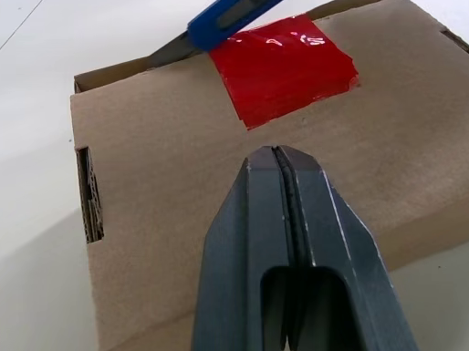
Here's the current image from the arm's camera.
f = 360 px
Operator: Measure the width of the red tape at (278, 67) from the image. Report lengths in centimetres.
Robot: 4cm.
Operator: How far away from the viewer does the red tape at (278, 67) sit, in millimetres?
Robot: 126mm.
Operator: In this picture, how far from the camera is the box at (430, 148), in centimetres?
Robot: 11cm.
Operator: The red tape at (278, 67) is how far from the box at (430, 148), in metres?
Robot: 0.06m.
